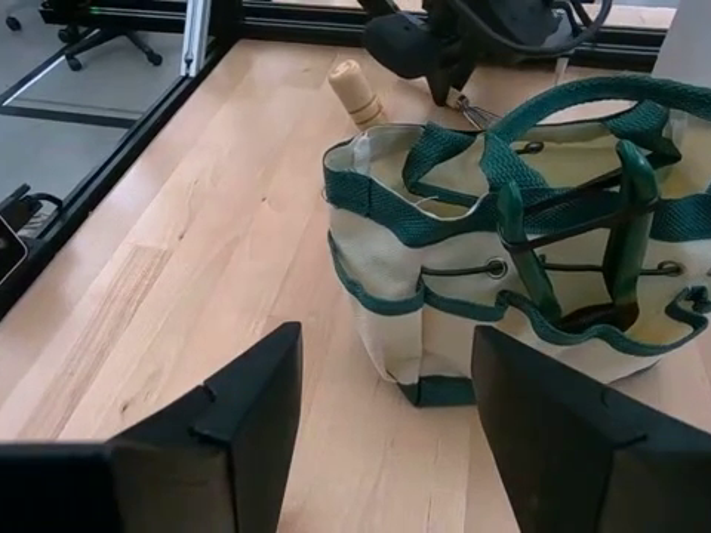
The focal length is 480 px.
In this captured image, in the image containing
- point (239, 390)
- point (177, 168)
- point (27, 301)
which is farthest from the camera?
point (177, 168)

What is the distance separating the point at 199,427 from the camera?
0.06 metres

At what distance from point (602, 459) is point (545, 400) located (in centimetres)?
1.4

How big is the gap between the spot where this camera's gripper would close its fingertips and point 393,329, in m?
0.12

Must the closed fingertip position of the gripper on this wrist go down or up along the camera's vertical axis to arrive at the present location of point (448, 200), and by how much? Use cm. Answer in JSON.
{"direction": "up", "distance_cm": 4.9}

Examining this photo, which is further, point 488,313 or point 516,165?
point 488,313

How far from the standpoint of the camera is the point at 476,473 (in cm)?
26.4

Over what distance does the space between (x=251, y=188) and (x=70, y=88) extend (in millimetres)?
2307

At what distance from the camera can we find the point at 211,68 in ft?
1.88

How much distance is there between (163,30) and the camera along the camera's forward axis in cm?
64.3

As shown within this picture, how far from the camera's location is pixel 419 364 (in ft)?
0.85

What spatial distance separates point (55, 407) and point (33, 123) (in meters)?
2.21

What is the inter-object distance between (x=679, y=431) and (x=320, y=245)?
0.33m

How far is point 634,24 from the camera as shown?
2.005ft

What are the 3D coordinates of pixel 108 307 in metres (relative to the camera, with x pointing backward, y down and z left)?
(-0.340, 0.029, 0.177)

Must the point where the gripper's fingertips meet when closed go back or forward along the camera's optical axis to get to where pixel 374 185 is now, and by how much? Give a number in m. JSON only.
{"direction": "forward", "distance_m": 0.094}

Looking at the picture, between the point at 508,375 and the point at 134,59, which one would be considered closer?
the point at 508,375

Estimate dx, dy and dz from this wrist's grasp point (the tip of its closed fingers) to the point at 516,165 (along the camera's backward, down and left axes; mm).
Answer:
(-85, -59, -56)

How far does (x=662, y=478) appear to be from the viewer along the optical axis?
0.05m

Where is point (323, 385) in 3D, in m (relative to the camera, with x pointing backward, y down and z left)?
(-0.298, 0.074, 0.020)

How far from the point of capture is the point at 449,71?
17.37 inches

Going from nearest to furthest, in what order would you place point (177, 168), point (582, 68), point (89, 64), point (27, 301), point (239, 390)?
point (239, 390) → point (27, 301) → point (177, 168) → point (582, 68) → point (89, 64)

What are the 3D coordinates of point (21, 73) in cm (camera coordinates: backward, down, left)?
(-231.5, -95.4, 165.0)

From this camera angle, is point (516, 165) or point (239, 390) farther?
point (516, 165)

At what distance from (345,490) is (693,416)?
0.21 metres

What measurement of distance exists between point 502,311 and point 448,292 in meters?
0.03

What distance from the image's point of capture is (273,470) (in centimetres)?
8.0
